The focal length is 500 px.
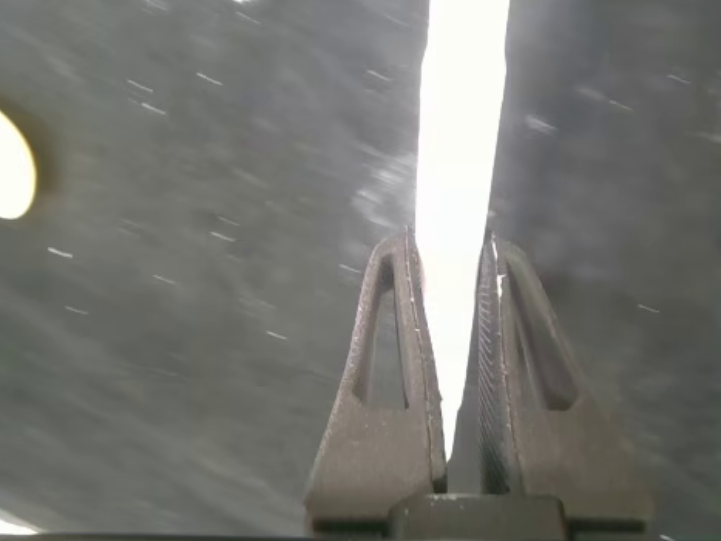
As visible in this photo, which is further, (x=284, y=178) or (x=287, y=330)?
(x=287, y=330)

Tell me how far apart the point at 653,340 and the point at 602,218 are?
4.7cm

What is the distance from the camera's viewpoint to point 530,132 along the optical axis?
14.5 centimetres

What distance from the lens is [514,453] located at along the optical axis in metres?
0.074

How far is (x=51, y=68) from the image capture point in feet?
0.625

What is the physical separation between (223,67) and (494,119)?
0.090m

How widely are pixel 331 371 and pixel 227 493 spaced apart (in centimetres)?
10.7

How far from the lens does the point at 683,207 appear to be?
0.457ft

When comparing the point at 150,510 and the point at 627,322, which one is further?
the point at 150,510

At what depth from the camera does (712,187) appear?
0.134 meters

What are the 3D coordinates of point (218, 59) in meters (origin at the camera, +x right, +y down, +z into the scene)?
(-0.046, -0.069, 0.168)

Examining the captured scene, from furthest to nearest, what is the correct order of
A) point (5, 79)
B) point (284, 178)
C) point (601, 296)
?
1. point (5, 79)
2. point (284, 178)
3. point (601, 296)

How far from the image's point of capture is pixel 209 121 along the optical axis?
0.179 m

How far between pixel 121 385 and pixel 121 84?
0.142 m

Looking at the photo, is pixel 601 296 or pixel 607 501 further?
pixel 601 296

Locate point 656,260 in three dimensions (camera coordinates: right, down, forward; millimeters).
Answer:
(92, -3, 148)

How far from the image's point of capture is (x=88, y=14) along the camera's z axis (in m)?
0.177

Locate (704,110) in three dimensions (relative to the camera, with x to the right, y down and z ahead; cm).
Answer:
(9.4, -4.4, 12.8)

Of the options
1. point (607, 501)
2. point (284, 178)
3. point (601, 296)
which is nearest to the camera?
point (607, 501)

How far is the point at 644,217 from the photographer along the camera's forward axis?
14.4 centimetres

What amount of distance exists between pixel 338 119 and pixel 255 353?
105 mm

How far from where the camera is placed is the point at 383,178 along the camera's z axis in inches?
6.56

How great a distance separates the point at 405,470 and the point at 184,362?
0.587 ft
